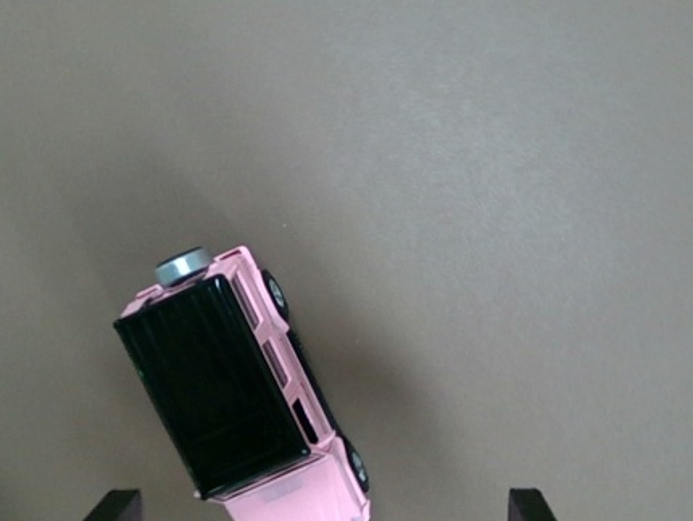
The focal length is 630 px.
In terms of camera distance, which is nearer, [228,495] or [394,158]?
[228,495]

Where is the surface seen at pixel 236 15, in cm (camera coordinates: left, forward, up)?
(4.4, 25.4, 9.9)

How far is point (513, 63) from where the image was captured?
252mm

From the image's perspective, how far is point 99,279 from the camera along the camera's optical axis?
265 millimetres

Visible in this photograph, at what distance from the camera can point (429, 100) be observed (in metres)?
0.254

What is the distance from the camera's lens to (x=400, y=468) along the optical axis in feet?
0.880

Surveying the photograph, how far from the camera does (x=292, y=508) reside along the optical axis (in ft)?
0.786

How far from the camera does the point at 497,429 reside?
265mm

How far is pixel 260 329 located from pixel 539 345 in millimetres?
118

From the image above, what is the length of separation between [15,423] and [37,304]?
0.053m

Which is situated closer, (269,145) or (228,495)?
(228,495)

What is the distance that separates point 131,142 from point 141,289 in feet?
0.200

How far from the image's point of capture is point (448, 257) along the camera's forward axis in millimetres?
259

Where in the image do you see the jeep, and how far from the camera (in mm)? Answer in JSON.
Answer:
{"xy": [247, 402], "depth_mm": 220}

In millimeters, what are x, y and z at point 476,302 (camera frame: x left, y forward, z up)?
(-55, 261, -18)

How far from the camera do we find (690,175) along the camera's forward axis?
0.253 meters

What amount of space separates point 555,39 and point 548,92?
0.84 inches
